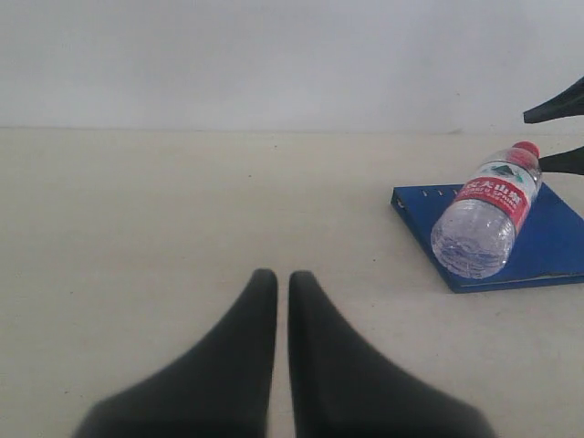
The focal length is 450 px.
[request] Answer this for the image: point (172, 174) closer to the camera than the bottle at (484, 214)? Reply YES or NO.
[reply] NO
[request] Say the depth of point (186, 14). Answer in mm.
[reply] 580 millimetres
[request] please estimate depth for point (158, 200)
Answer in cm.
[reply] 51.5 centimetres
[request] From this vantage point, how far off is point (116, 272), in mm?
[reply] 408 millimetres
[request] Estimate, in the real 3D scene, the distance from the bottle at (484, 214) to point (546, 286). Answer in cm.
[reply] 14.3 centimetres
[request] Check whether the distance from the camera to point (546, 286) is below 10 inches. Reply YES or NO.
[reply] NO
